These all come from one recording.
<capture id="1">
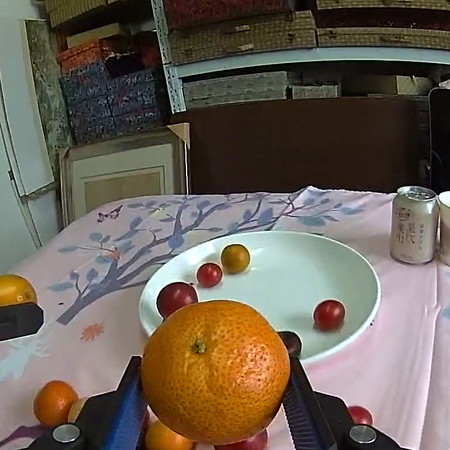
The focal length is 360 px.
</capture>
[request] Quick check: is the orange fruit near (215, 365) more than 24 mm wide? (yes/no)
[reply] yes
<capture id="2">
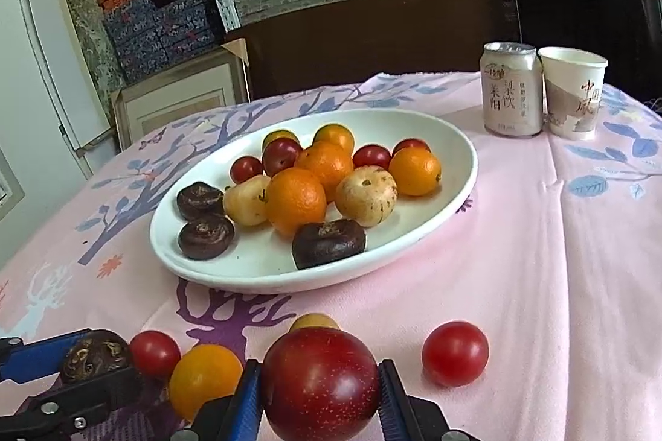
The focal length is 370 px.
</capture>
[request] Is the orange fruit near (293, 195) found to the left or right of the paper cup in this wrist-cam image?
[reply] left
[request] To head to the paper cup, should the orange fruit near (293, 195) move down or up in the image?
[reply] up
